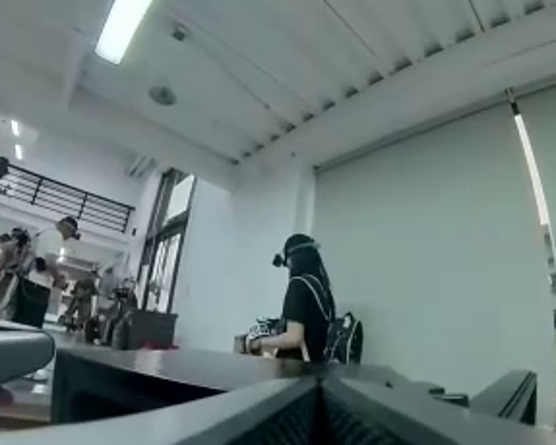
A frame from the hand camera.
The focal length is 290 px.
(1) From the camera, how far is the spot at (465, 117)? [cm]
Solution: 168.7 centimetres.
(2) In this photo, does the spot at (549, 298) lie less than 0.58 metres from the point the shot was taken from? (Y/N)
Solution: N.
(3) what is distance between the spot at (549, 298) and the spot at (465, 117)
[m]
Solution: 1.288 metres.
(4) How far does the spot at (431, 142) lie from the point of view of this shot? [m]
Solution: 1.857 metres.
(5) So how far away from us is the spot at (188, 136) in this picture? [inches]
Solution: 118.7 inches.
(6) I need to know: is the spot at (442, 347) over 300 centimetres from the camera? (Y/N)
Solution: N.
